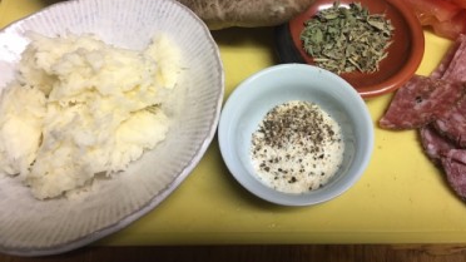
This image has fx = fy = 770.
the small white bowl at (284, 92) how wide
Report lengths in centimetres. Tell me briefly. About 8.4 cm, judging by the image.
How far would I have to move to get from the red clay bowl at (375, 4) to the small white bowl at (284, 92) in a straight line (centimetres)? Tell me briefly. About 8.8 cm, straight-line.
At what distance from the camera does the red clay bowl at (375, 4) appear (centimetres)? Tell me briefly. Estimated at 48.3 cm.
